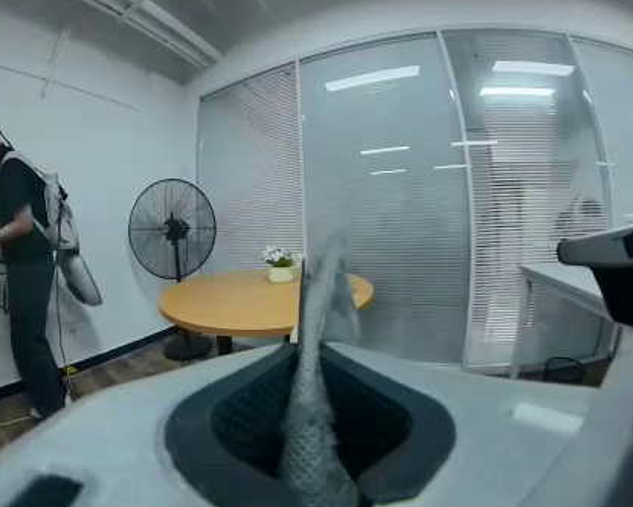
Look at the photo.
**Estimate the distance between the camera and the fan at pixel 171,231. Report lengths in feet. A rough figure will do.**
5 ft

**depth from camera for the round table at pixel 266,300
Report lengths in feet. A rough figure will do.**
3 ft

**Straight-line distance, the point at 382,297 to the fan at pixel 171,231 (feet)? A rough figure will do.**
5 ft

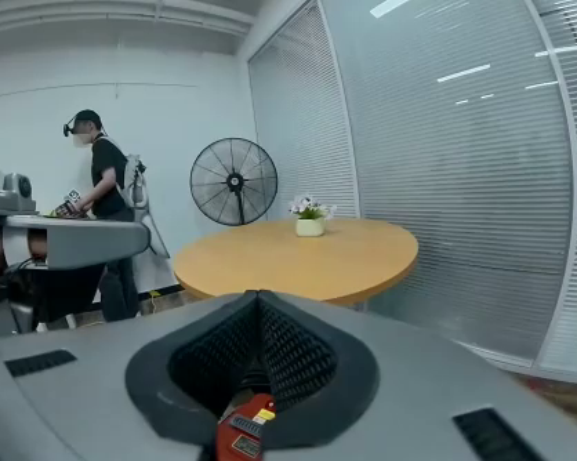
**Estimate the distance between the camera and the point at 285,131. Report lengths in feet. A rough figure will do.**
5 ft

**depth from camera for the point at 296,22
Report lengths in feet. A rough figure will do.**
4 ft

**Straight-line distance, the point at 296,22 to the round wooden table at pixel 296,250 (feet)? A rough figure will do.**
6 ft

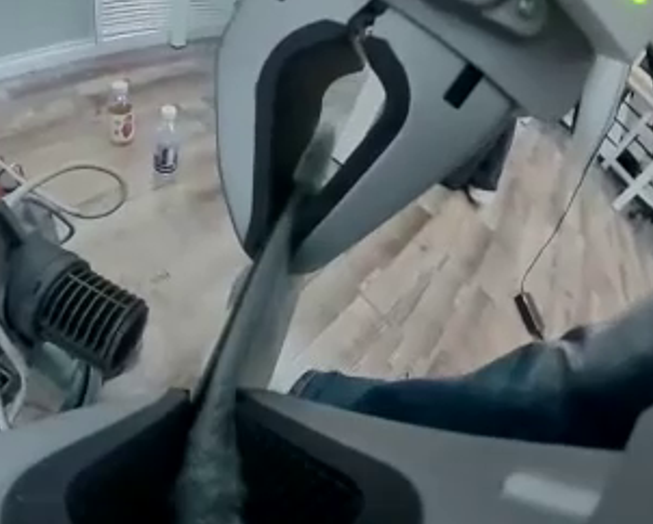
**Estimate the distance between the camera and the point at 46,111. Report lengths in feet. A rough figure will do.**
2 ft

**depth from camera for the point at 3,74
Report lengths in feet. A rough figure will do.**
2 ft

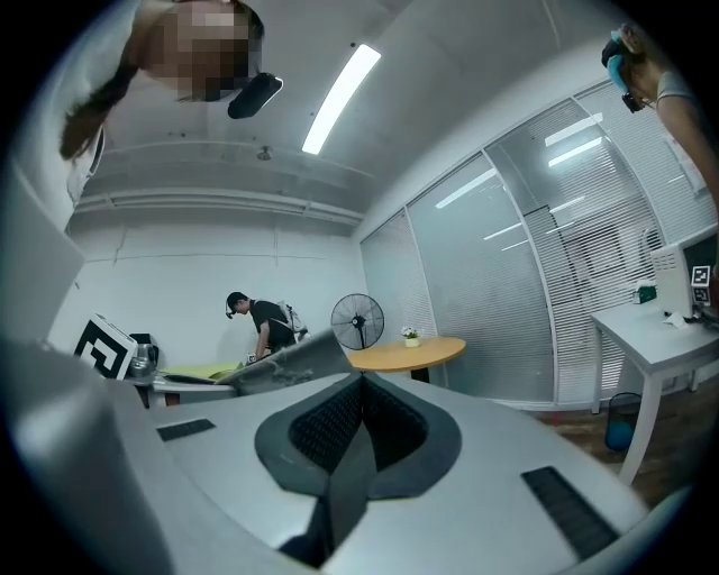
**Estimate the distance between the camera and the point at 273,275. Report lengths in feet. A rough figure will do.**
7 ft

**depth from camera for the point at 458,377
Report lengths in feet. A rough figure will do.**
5 ft

